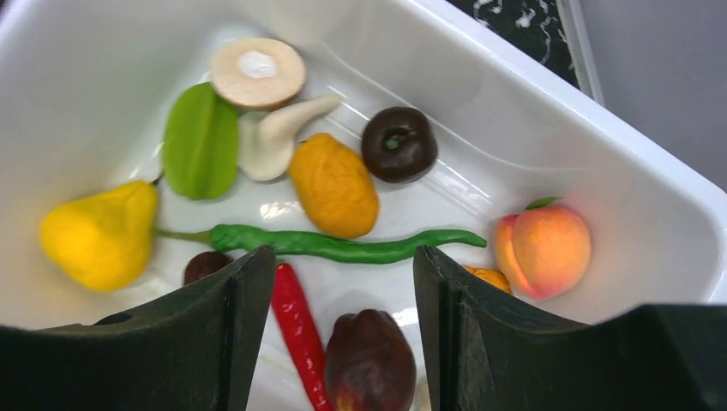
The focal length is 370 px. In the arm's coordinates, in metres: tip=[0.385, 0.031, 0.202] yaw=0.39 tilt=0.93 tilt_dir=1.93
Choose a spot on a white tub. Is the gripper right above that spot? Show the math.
White tub: pixel (102, 59)
Going straight down, the gripper lands at: (341, 240)
Error right in the picture ≈ -0.156 m
Error up in the picture ≈ 0.120 m
Picture right, in the arm's axes = (cos(yaw), sin(yaw)) = (cos(0.39), sin(0.39)) = (0.925, 0.380)
Picture up, in the arm's axes = (-sin(yaw), cos(yaw)) = (-0.380, 0.925)
Move = error right × picture right + error up × picture up = -0.156 × (0.925, 0.380) + 0.120 × (-0.380, 0.925) = (-0.190, 0.052) m
New position = tip + move = (0.385, 0.031) + (-0.190, 0.052) = (0.195, 0.083) m
Distance to move = √((-0.190)² + 0.052²) = 0.197 m
Lined up (within 0.02 m)? 0.197 ≥ 0.02, so no
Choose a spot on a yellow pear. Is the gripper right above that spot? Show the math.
Yellow pear: pixel (97, 235)
Going straight down, the gripper lands at: (341, 240)
Error right in the picture ≈ -0.171 m
Error up in the picture ≈ 0.005 m
Picture right, in the arm's axes = (cos(yaw), sin(yaw)) = (cos(0.39), sin(0.39)) = (0.925, 0.380)
Picture up, in the arm's axes = (-sin(yaw), cos(yaw)) = (-0.380, 0.925)
Move = error right × picture right + error up × picture up = -0.171 × (0.925, 0.380) + 0.005 × (-0.380, 0.925) = (-0.160, -0.060) m
New position = tip + move = (0.385, 0.031) + (-0.160, -0.060) = (0.225, -0.029) m
Distance to move = √((-0.160)² + (-0.060)²) = 0.171 m
Lined up (within 0.02 m)? 0.171 ≥ 0.02, so no
